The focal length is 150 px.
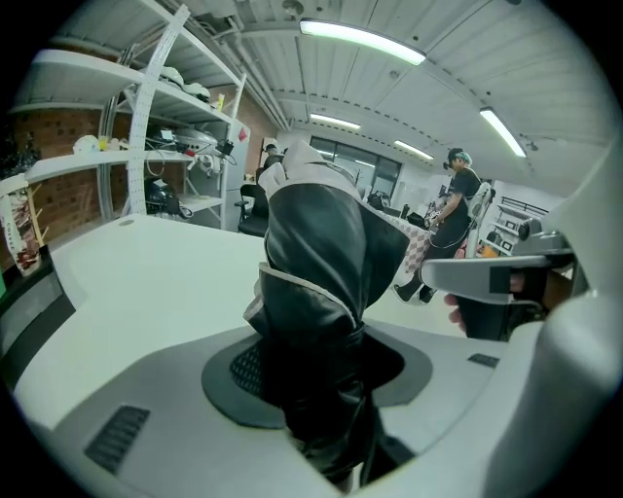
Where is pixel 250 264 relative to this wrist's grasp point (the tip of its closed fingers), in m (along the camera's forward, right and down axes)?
(0.178, -0.138, -0.018)

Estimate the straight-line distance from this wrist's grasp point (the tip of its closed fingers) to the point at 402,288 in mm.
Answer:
1777

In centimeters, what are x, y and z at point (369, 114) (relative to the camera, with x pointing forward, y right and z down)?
(252.2, 125.4, -299.5)

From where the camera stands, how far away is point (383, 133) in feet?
10.74

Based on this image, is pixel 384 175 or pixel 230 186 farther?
pixel 384 175

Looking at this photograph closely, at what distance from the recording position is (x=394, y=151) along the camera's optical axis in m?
4.21

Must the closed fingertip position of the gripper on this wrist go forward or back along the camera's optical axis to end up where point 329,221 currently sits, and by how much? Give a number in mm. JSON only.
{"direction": "back", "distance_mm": 42}

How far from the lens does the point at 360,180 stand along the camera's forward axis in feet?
15.93

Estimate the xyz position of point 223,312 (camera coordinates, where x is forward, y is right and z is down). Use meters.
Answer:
(0.174, -0.124, 0.091)

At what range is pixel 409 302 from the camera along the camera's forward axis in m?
1.50

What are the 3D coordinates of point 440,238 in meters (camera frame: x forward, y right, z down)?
(1.183, 1.245, -0.080)

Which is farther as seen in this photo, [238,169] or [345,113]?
[345,113]

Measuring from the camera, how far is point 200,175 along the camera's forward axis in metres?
1.29

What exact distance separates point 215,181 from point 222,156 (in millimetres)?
305

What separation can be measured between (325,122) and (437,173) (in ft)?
14.54

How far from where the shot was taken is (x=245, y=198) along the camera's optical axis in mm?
1820

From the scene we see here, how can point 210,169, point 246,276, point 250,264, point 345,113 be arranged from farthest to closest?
point 345,113 > point 210,169 > point 250,264 > point 246,276

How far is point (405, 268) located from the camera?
4.970 ft

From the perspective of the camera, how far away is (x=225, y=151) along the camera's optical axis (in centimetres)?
109.8

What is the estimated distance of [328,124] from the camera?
3.85m

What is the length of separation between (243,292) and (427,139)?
4711 mm

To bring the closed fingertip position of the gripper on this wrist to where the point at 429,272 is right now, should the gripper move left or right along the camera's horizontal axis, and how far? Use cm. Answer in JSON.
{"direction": "right", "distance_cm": 9.4}

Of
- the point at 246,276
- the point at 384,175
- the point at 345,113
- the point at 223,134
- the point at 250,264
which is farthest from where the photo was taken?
the point at 384,175

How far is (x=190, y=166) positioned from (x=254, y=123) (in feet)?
9.07
